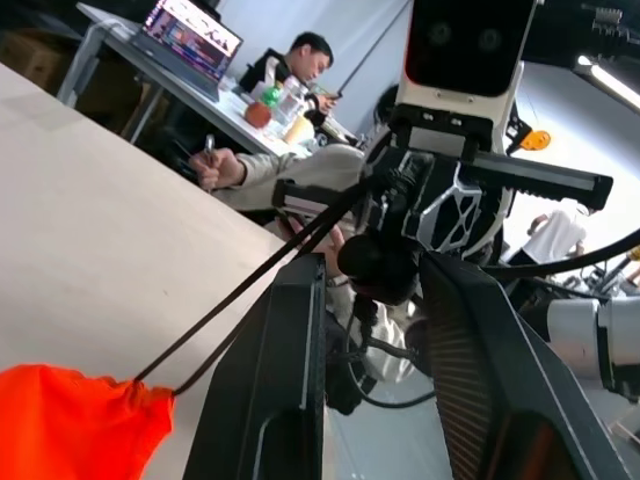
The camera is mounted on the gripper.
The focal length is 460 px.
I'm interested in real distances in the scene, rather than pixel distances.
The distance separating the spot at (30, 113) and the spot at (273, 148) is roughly 86.9cm.
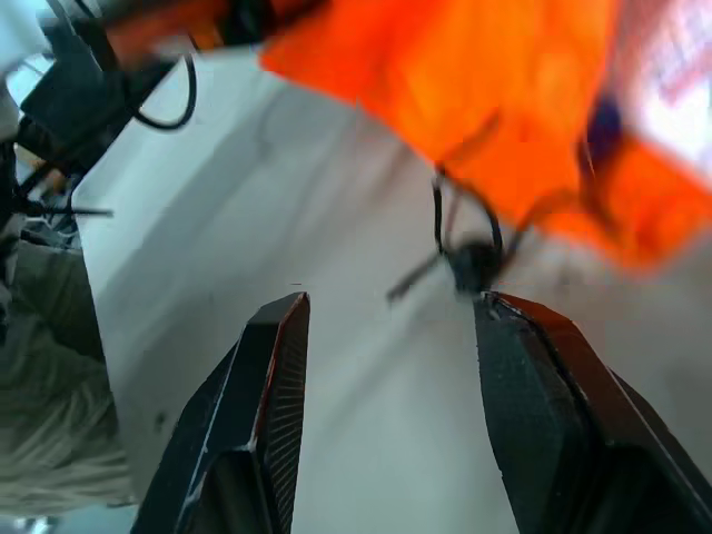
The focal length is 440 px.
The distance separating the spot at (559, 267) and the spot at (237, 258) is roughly 16.5cm.
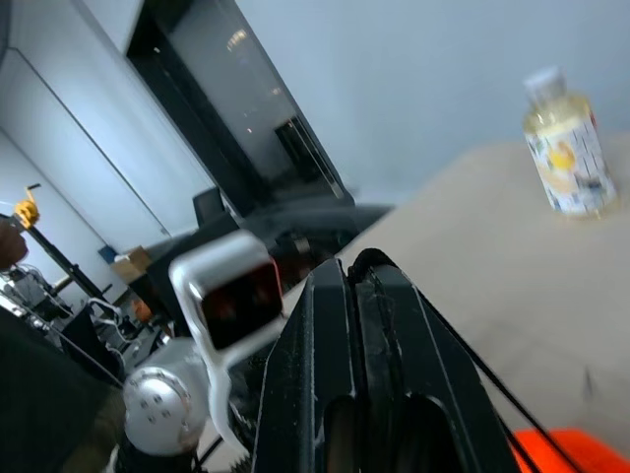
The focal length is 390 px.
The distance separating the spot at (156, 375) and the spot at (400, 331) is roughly 24.6cm.
